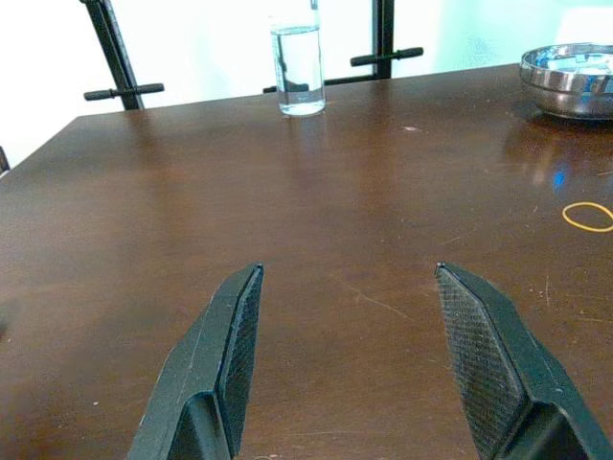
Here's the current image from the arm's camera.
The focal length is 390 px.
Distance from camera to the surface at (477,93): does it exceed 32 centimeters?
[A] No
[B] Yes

B

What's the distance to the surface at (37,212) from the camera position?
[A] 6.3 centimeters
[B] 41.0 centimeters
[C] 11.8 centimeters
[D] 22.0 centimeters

B

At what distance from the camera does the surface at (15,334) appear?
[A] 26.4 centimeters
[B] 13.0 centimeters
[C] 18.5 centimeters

A

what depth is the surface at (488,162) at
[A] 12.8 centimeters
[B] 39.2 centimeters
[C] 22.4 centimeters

B

